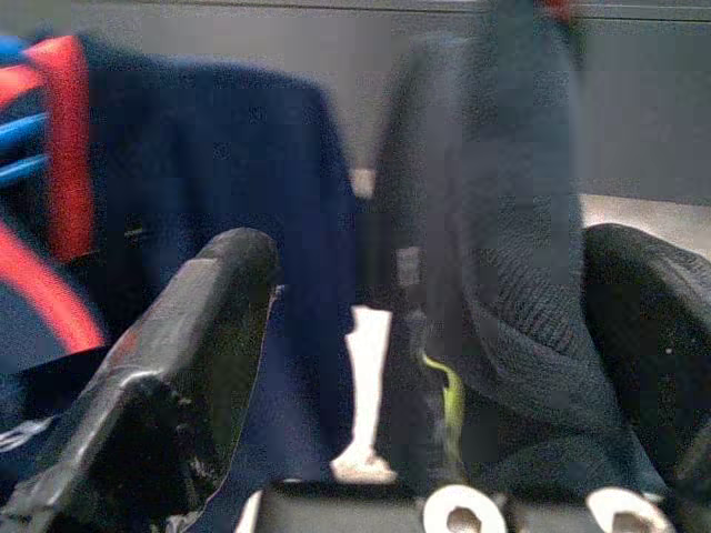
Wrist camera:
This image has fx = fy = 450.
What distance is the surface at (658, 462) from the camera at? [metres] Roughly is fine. The surface at (658, 462) lies at roughly 0.07 m from the camera.
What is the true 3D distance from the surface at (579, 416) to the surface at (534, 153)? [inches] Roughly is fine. distance from the surface at (579, 416) to the surface at (534, 153) is roughly 2 in
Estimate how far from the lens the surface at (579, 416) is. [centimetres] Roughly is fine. Seen from the camera, the surface at (579, 416) lies at a depth of 8 cm.
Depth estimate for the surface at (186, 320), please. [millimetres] The z-distance from the camera to the surface at (186, 320) is 62 mm.
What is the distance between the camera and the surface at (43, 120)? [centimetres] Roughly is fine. Measured from the camera, the surface at (43, 120) is 20 cm away.
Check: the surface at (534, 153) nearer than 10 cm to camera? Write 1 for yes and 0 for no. 1
